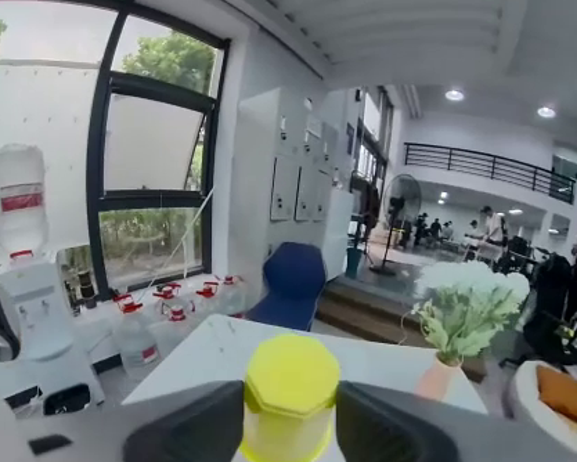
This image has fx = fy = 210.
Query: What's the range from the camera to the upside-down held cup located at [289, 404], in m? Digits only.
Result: 0.082
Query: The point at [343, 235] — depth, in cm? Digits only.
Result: 247.5
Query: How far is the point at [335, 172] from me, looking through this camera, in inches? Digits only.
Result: 82.7
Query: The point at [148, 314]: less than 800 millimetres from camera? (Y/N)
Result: N
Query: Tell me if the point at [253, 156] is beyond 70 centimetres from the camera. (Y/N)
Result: Y
